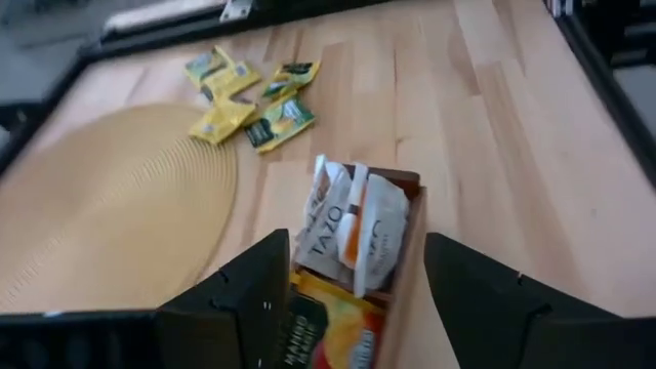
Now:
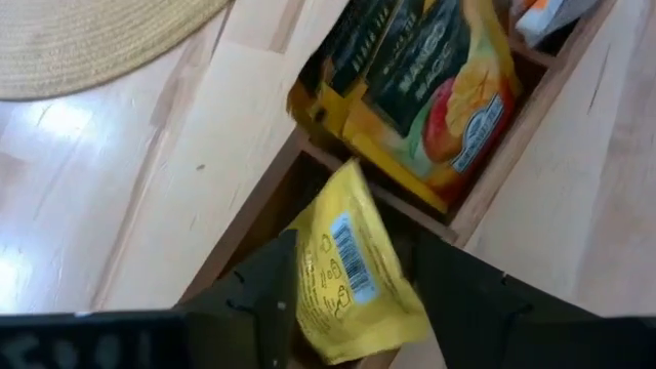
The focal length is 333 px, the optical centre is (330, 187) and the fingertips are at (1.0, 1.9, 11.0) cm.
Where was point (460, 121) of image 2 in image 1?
[341, 360]
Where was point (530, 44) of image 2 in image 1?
[373, 288]
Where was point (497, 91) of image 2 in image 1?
[364, 326]
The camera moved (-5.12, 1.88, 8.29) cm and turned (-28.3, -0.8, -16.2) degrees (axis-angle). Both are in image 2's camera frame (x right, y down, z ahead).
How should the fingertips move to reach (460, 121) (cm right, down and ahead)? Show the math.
Match in image 1: (341, 360)
Lens distortion: small
Without the rotation = (341, 360) rotated by (28.3, 0.8, 16.2) degrees = (323, 181)
Parallax in x = 323 − 460 = -137 px
Pixels from centre = 323 − 330 = -7 px
Depth = (focal length × move right − pixels from centre × move ahead) / parallax = (333 × (-5.12) − (-7) × 8.29) / (-137) = (-1704.96 − (-58.03)) / (-137) = -1646.93 / (-137) = 12.0 cm
Right of the camera = (x − centre x) × depth / focal length = (460 − 330) × 12.0 / 333 = 4.7 cm
Down from the camera = (y − centre y) × depth / focal length = (121 − 187) × 12.0 / 333 = -2.4 cm
From the fingertips = (right, down, depth) − fingertips = (4.7, -2.4, 12.0) − (1.0, 1.9, 11.0) = (3.7, -4.3, 1.0) cm
Between the fingers? no
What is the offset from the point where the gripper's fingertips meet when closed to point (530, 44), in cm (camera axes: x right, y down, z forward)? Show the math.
Match in image 1: (373, 288)
Lens distortion: small
Without the rotation = (373, 288) rotated by (28.3, 0.8, 16.2) degrees = (370, 130)
Parallax in x = 370 − 530 = -160 px
Pixels from centre = 370 − 330 = 40 px
Depth = (focal length × move right − pixels from centre × move ahead) / parallax = (333 × (-5.12) − 40 × 8.29) / (-160) = (-1704.96 − 331.6) / (-160) = -2036.56 / (-160) = 12.7 cm
Right of the camera = (x − centre x) × depth / focal length = (530 − 330) × 12.7 / 333 = 7.6 cm
Down from the camera = (y − centre y) × depth / focal length = (44 − 187) × 12.7 / 333 = -5.5 cm
From the fingertips = (right, down, depth) − fingertips = (7.6, -5.5, 12.7) − (1.0, 1.9, 11.0) = (6.6, -7.4, 1.7) cm
Between the fingers? no
